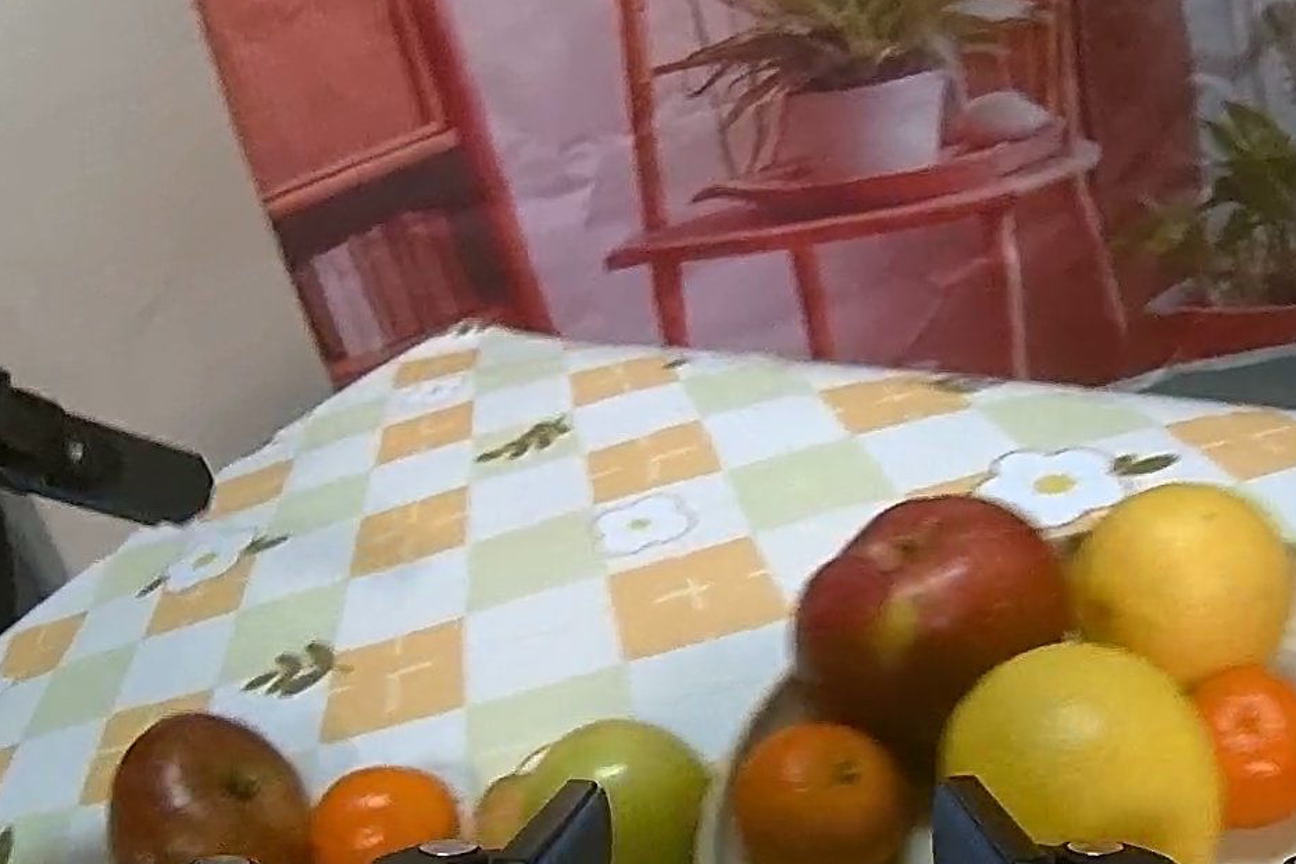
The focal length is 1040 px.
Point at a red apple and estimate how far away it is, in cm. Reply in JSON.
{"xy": [943, 585], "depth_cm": 22.5}
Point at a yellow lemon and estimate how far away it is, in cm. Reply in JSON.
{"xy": [1082, 736], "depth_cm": 18.3}
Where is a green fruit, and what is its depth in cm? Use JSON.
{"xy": [650, 779], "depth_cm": 22.3}
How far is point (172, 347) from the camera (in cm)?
111.4
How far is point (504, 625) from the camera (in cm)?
35.8
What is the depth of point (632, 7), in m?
0.75
